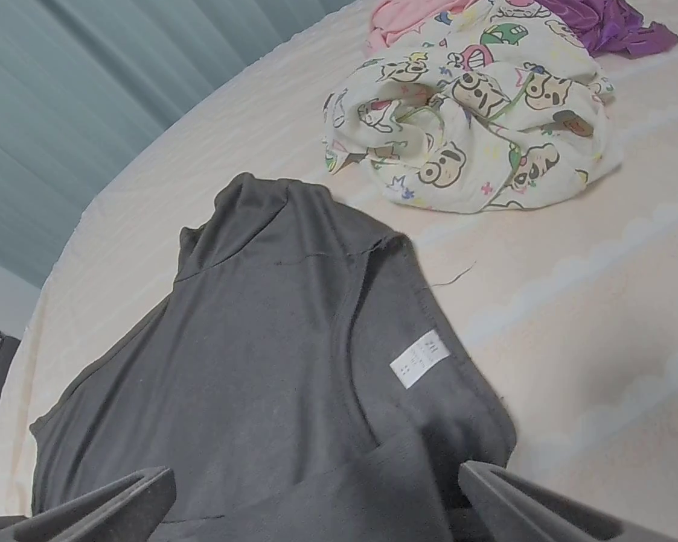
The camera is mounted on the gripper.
How far back from the lens is the spot at pixel [164, 266]?
0.392 metres

I'd like the distance from the camera to the spot at pixel [304, 410].
0.181 metres

How much distance separates the camera from the spot at pixel [517, 281]?
0.175 metres

